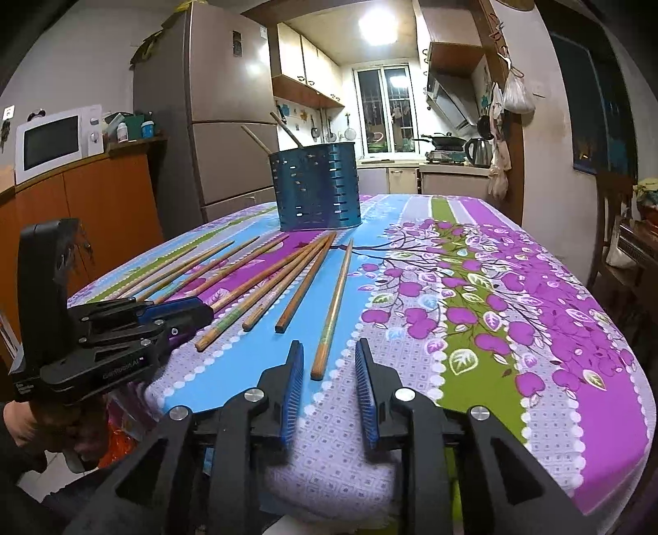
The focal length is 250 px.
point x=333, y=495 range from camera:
69 millimeters
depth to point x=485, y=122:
982 millimeters
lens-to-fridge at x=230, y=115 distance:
881 millimeters
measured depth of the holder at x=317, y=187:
382 millimeters
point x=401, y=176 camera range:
2690 millimeters
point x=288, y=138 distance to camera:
2367 millimeters
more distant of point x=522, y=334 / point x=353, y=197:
point x=353, y=197
